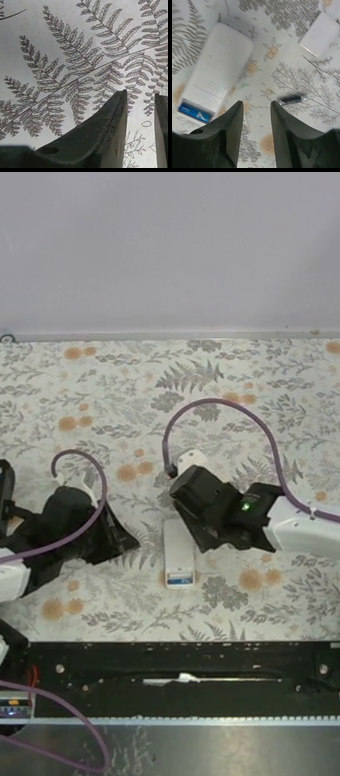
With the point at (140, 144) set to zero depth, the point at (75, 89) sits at -4 cm.
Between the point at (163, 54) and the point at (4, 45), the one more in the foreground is the point at (4, 45).
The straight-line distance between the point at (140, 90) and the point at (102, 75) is 3 cm.
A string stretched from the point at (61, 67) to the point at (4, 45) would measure 3 cm.
